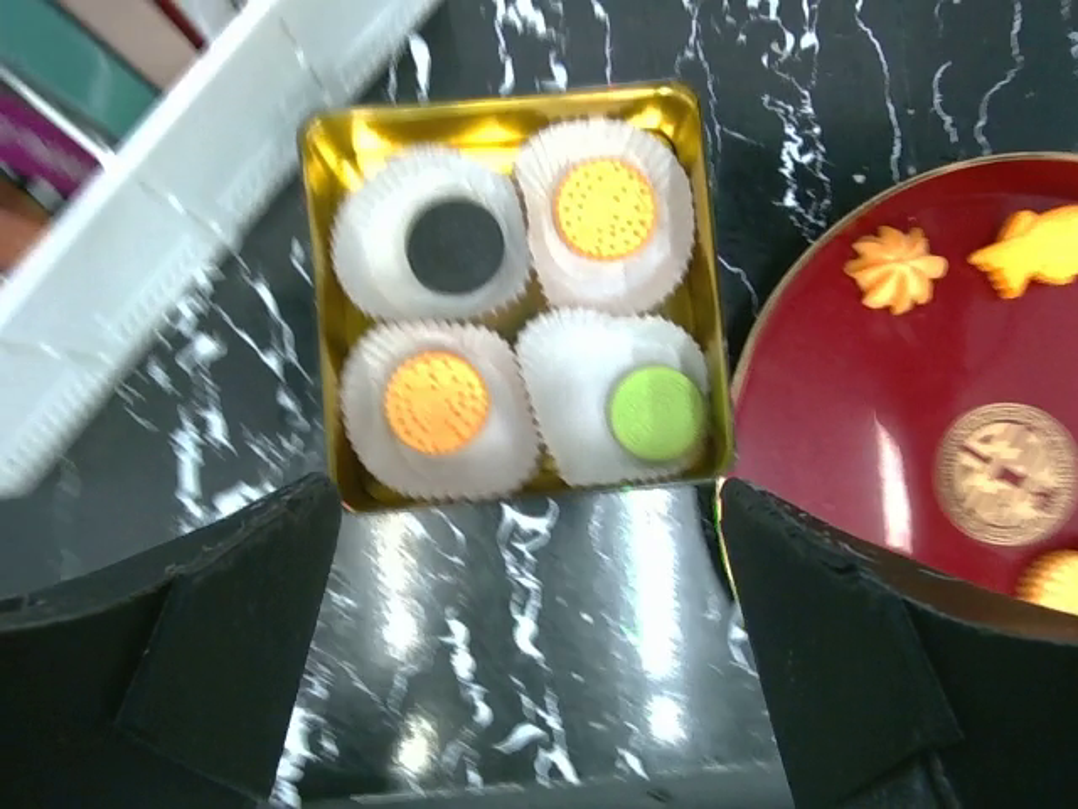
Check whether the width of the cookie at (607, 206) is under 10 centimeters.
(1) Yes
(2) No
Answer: 1
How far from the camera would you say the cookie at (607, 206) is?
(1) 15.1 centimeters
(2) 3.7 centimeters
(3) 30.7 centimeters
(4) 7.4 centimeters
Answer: 3
